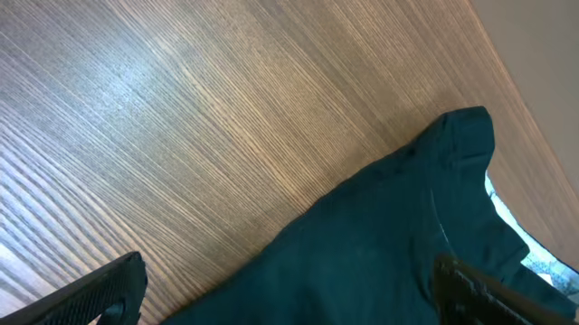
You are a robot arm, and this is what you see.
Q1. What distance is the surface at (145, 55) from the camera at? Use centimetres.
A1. 26 cm

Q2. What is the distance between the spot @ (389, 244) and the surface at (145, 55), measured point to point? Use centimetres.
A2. 33 cm

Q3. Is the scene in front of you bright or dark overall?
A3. Bright

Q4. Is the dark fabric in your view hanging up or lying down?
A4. The dark fabric is lying down on the surface.

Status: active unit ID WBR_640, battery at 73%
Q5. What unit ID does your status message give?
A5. WBR_640

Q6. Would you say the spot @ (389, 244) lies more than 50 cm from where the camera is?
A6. no

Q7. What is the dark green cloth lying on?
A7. A brown wood-grain surface

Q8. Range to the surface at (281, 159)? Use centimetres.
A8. 31 cm

